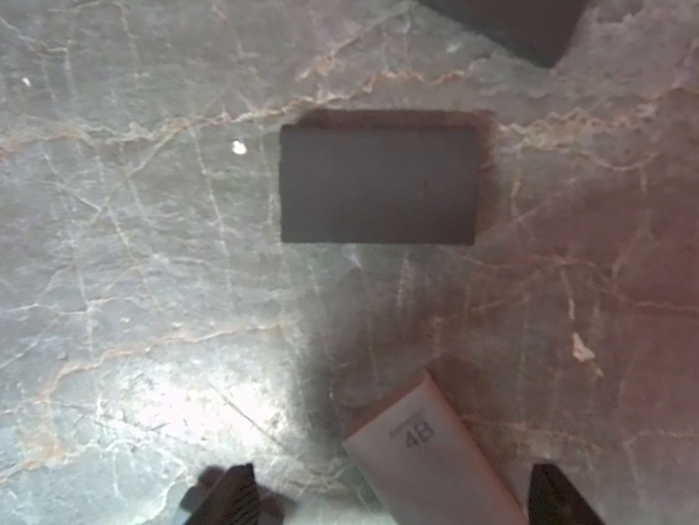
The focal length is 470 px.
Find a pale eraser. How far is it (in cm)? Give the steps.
Pixel: (455, 509)
Edge pixels: (393, 518), (483, 455)
Span in pixels = sqrt((483 - 393)**2 + (518 - 455)**2) = 110 px
Real span ~ 2.5 cm
Distance from the camera = focal length * real span / span in pixels = 470 * 2.5 / 110 = 10.7 cm
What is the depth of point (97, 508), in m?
0.121
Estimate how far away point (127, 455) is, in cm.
12.0
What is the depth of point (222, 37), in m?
0.113
